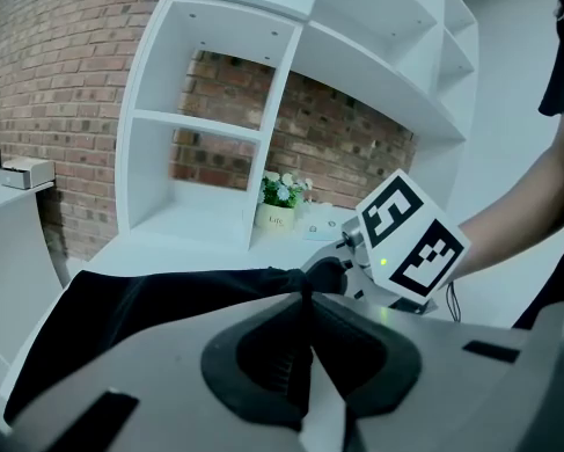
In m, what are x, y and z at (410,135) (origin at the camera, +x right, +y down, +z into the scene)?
(0.641, -0.453, 0.665)

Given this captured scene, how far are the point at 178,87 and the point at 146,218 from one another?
36.2 cm

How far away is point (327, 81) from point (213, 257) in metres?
0.613

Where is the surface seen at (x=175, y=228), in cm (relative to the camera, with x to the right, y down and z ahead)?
(-25.6, 1.1, 39.6)

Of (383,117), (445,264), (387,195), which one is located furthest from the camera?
(383,117)

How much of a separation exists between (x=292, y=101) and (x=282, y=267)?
0.555 metres

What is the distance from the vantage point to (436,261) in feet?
0.304

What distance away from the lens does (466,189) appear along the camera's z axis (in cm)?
42.6

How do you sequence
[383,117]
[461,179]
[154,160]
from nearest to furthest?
[154,160] < [461,179] < [383,117]

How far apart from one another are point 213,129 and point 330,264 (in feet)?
0.971

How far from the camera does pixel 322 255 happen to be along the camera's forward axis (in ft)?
0.701

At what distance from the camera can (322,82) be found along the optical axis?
0.464m

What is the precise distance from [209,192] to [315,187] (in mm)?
405

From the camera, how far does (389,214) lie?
118 mm

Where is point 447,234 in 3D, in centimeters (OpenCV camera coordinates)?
(10.7, 0.8, 8.5)

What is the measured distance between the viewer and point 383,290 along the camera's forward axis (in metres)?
0.121

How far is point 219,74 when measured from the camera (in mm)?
451

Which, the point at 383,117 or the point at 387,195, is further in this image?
the point at 383,117

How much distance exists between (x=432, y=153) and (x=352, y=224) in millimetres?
774

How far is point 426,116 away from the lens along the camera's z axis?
1.318 ft

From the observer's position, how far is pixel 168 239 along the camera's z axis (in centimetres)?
35.7

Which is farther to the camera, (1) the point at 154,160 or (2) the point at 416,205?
(1) the point at 154,160

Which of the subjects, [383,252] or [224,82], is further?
[224,82]
